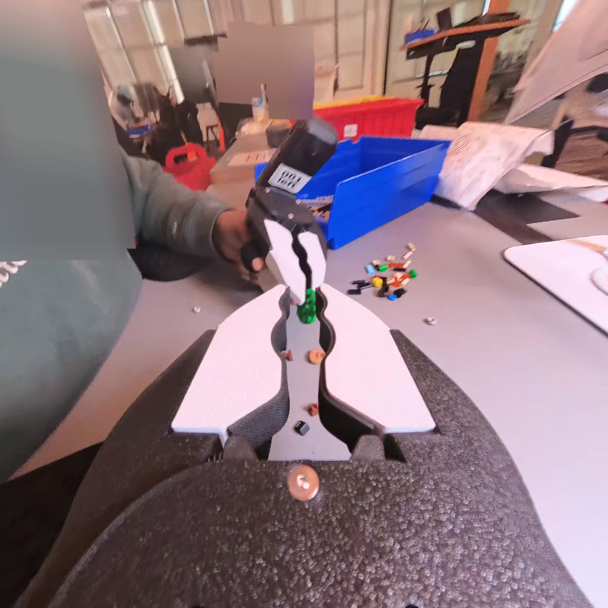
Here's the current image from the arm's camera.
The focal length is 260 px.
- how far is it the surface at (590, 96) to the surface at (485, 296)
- approx. 21.5 centimeters
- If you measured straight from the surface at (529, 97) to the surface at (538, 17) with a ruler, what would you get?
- approx. 604.0 centimeters
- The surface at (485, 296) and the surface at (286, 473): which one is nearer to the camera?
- the surface at (286, 473)
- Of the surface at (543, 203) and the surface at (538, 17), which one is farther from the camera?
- the surface at (538, 17)
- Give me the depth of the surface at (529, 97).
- approx. 26.7 centimeters
